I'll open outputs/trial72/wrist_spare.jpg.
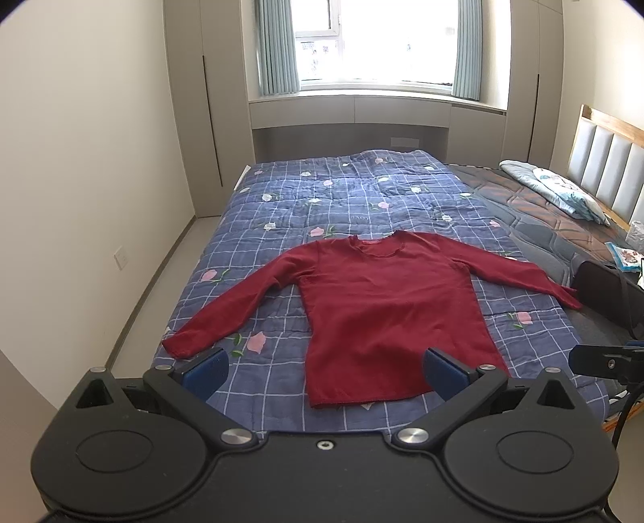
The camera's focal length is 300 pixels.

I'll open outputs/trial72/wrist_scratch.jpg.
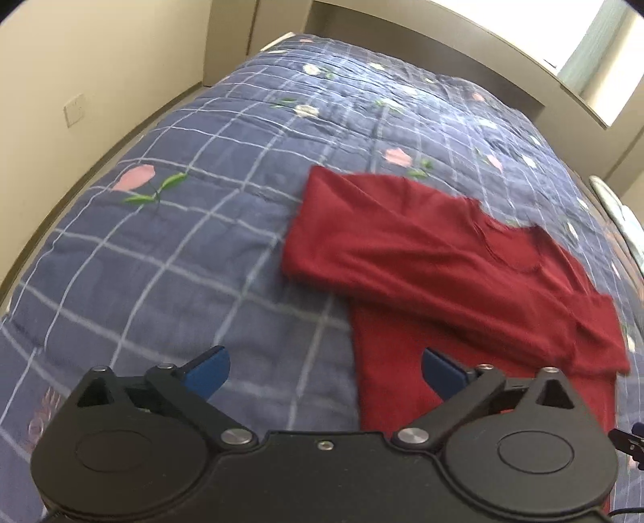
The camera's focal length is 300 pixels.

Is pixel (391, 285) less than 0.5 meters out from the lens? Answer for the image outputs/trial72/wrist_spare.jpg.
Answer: no
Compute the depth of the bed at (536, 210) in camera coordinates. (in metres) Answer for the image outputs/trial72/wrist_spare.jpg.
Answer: 1.101 meters
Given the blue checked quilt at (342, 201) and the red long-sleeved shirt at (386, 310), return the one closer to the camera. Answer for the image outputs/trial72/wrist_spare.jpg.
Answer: the red long-sleeved shirt
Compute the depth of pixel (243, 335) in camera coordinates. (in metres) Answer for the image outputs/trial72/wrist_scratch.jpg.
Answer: 0.205 meters
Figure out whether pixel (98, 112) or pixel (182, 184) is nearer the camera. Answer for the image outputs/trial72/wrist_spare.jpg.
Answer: pixel (98, 112)
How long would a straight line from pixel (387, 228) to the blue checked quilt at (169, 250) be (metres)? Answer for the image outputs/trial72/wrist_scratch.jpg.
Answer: 0.201 meters
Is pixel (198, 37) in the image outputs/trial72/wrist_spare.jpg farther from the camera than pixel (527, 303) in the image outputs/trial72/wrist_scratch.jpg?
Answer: yes
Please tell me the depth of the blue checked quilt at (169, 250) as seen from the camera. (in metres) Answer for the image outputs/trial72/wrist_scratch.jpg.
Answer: 0.224 meters
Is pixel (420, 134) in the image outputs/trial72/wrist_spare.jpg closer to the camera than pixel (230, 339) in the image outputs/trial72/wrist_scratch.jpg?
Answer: no
